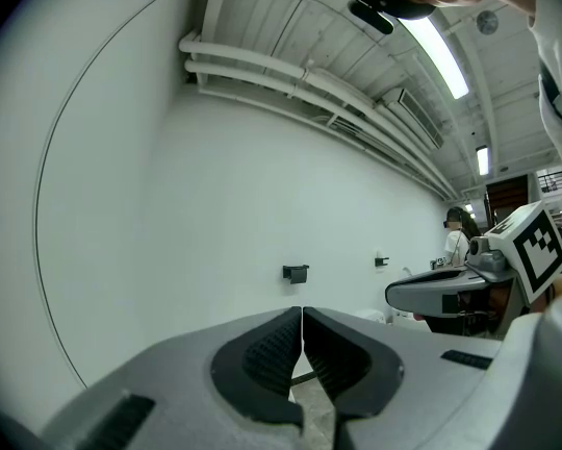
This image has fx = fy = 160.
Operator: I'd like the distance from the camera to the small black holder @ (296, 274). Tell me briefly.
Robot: Somewhere near 107.2cm.
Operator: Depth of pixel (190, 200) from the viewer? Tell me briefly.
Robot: It's roughly 99.1cm from the lens.
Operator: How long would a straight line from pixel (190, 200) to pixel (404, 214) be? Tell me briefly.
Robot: roughly 262.8cm
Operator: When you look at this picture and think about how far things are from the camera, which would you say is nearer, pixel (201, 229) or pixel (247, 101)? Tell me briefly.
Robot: Pixel (201, 229) is closer.
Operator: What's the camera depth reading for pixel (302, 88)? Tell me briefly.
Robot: That's 109.7cm.
